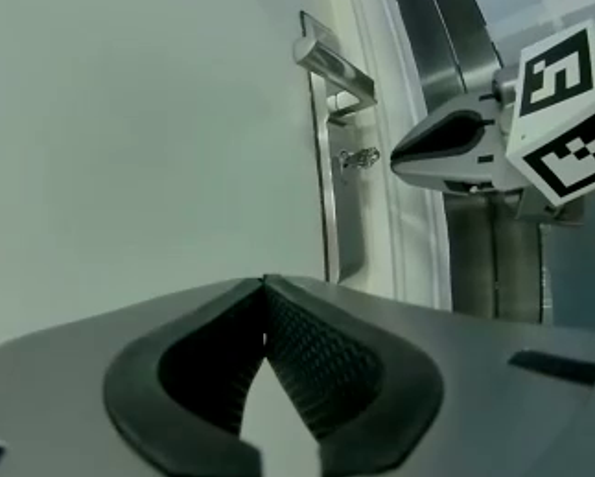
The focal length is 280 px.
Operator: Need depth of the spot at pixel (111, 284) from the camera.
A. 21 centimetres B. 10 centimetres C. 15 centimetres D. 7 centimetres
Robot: C
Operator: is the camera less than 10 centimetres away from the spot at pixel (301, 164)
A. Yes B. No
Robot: B
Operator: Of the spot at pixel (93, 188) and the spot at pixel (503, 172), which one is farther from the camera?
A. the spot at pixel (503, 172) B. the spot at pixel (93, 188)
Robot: A
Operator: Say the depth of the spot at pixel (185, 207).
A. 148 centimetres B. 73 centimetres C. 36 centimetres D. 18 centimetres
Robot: D
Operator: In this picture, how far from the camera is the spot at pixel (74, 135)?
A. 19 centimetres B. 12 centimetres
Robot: B
